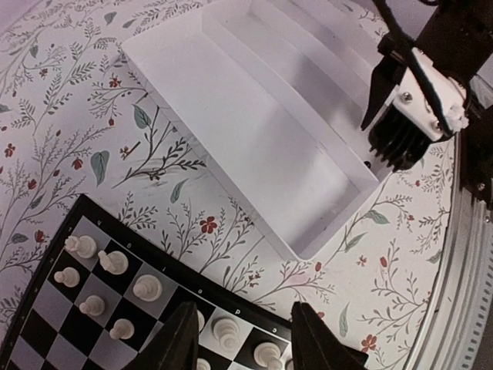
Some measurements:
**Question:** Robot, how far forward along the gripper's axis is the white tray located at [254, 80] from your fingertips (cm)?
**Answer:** 22.1 centimeters

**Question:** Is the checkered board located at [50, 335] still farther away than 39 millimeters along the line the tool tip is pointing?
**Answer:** No

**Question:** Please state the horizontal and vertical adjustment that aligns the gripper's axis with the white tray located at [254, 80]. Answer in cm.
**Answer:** 1.0 centimeters to the right / 7.0 centimeters up

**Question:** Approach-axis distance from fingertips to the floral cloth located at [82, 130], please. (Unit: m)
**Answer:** 0.161 meters

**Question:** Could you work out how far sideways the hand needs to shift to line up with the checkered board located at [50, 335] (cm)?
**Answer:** 15.7 centimeters to the left

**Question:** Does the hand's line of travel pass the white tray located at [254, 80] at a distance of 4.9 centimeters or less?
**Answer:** No

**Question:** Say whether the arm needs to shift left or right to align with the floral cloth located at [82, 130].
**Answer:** Left

